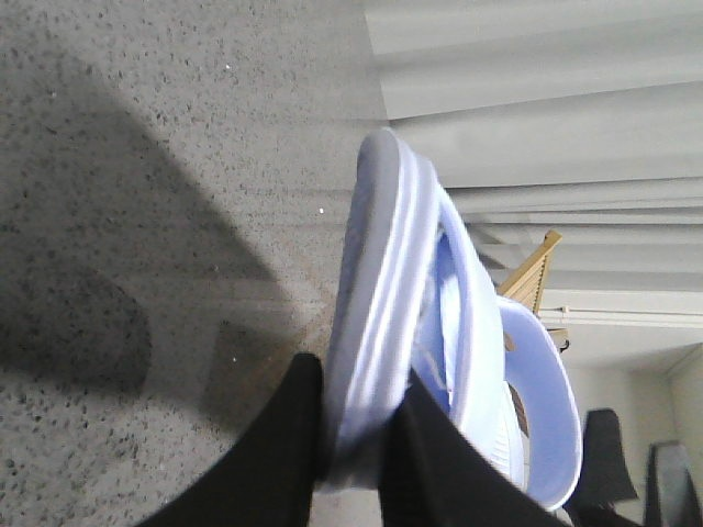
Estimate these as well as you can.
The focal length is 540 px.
Question: How far does the camera sit from the point at (618, 125)?
Answer: 79 cm

Question: Distance of the point at (432, 220) relative to the point at (258, 365)?
Answer: 26 cm

Question: I'm trying to tell which is farther from the camera, the point at (258, 365) or the point at (432, 220).
Answer: the point at (258, 365)

Question: Tell me how far it is between the point at (82, 362) and the point at (342, 322).
Answer: 13 cm

